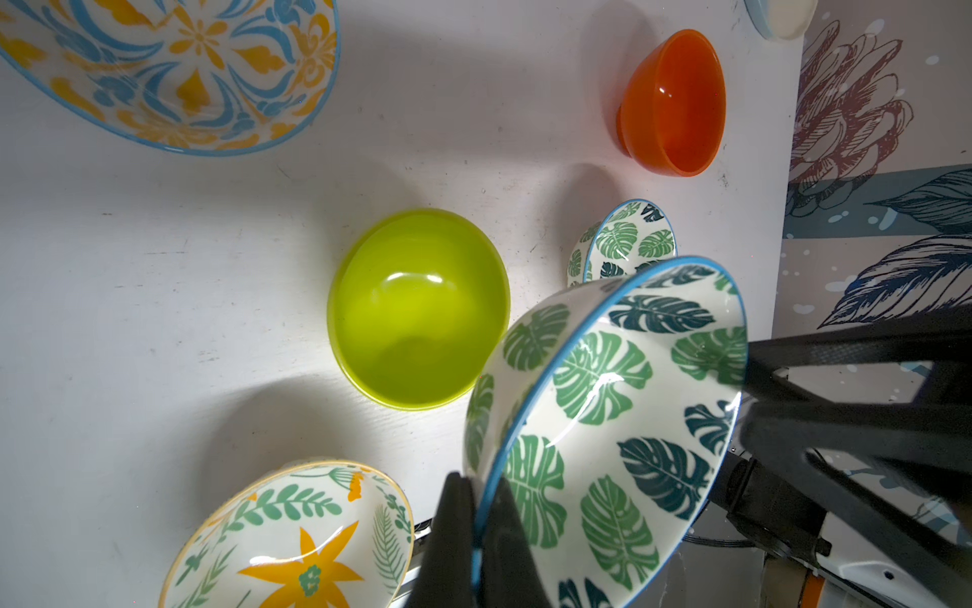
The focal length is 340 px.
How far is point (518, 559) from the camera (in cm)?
6.6
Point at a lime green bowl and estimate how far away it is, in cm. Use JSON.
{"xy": [420, 290], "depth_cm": 24.0}
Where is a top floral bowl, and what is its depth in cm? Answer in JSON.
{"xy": [207, 79], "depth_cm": 17.8}
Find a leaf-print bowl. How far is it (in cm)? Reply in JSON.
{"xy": [309, 539], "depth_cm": 23.0}
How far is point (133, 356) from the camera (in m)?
0.181
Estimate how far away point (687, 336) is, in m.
0.133
